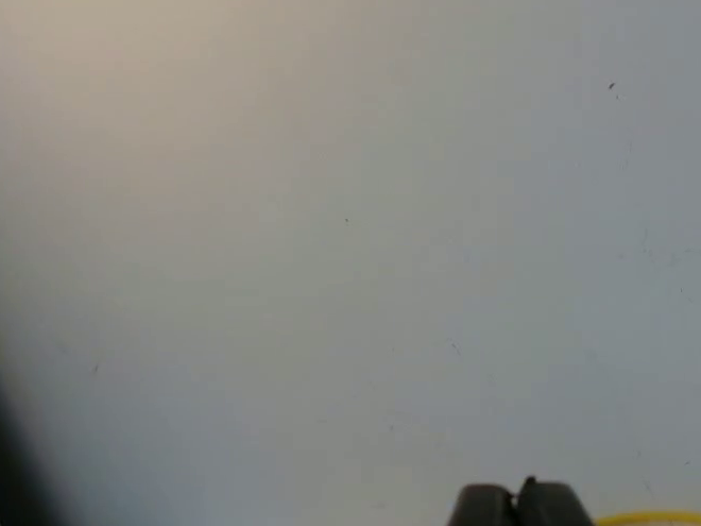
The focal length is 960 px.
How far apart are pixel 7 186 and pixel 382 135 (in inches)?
18.35

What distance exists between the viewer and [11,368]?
45.66 inches

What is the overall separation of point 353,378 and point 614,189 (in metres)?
0.316

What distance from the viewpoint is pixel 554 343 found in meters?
0.709

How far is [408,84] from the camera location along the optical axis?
2.292 ft

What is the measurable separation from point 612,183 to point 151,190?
1.455 feet

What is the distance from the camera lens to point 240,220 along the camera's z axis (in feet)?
2.794

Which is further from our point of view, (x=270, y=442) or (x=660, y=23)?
(x=270, y=442)

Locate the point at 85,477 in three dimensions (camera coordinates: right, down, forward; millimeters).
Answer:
(-304, 250, 1163)

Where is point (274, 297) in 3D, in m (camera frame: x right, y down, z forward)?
(-0.066, 0.030, 0.864)

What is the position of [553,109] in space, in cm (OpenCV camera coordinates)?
(13.5, -10.3, 63.7)

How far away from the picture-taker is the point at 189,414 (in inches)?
39.49

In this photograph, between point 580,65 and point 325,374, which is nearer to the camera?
point 580,65

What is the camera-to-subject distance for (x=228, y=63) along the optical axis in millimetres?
790

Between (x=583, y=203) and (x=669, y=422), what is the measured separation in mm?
176

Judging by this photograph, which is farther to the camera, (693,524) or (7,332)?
(7,332)

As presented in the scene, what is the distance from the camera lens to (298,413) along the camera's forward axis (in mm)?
907

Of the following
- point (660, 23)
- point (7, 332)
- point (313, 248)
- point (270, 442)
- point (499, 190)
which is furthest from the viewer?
point (7, 332)

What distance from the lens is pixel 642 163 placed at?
0.614 m

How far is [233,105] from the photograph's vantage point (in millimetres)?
806

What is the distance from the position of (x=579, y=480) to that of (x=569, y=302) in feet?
0.525

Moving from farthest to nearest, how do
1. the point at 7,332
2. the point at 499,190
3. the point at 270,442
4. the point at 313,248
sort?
1. the point at 7,332
2. the point at 270,442
3. the point at 313,248
4. the point at 499,190

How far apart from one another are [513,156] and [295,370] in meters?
0.323
